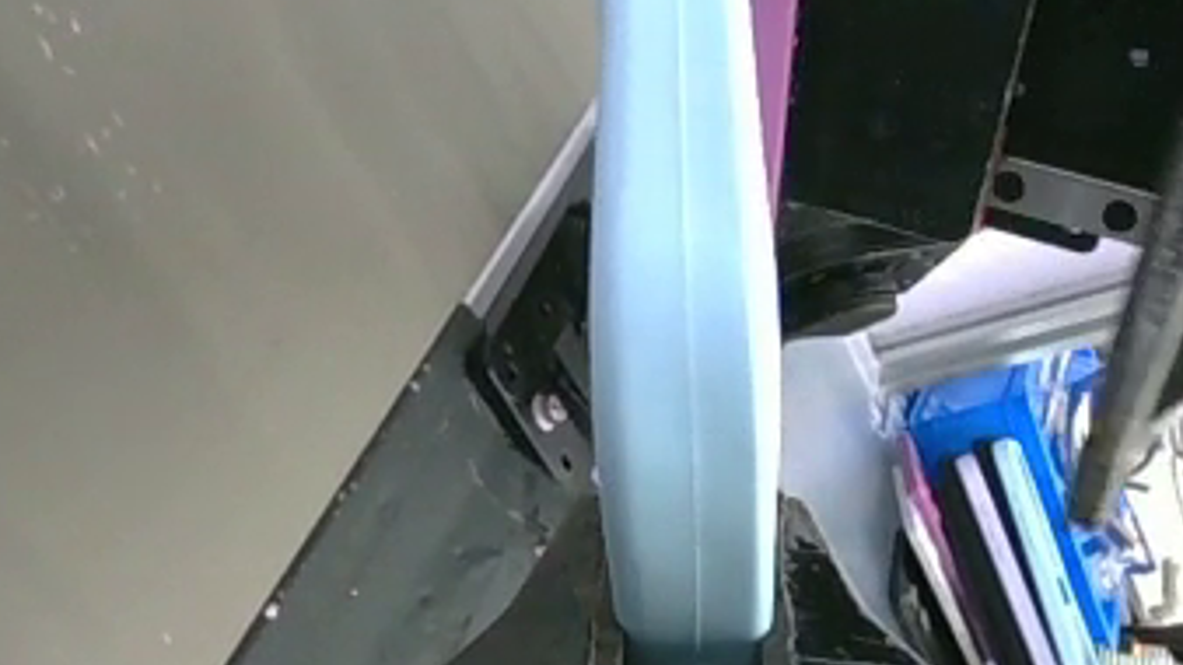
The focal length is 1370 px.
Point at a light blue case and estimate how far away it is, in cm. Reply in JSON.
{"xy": [684, 299], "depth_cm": 8.8}
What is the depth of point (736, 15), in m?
0.106
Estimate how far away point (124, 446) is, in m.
0.324
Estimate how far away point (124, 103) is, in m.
0.353
